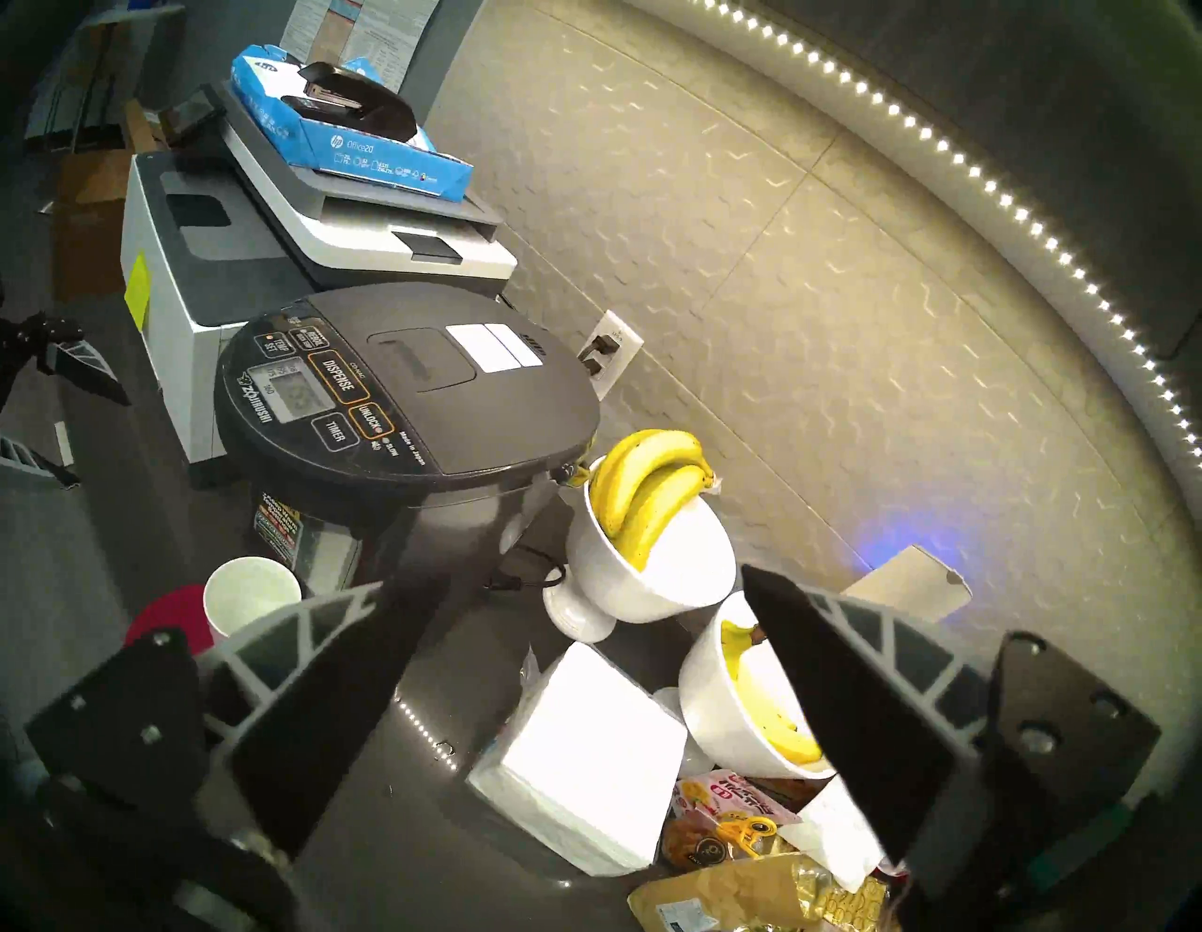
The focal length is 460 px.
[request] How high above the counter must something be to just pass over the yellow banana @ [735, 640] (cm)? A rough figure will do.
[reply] 22 cm
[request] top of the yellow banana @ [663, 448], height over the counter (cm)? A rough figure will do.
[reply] 27 cm
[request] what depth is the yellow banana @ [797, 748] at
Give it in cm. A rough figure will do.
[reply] 45 cm
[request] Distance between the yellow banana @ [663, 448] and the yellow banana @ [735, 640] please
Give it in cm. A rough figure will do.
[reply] 23 cm
